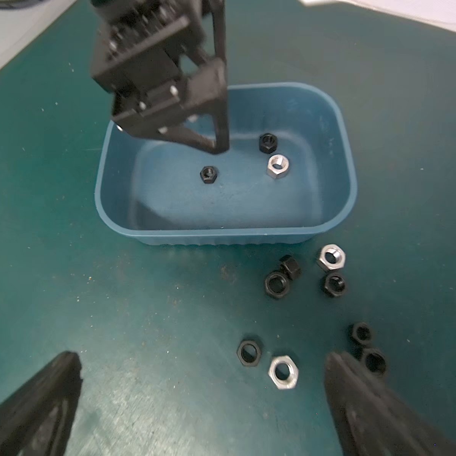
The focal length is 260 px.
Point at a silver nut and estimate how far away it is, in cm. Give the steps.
Pixel: (287, 383)
Edge pixels: (272, 380), (295, 365)
Size in the image = sqrt((295 - 272)**2 + (380 - 365)**2) = 27 px
Physical size ~ 2.5 cm
Distance = focal length * physical size / size in the image = 260 * 2.5 / 27 = 24.1 cm
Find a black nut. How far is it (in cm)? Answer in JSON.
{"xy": [267, 141], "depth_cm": 33.4}
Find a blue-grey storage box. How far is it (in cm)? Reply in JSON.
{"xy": [158, 205], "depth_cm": 31.8}
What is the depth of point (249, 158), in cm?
33.3
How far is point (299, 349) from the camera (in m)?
0.245
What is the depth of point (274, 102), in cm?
30.7
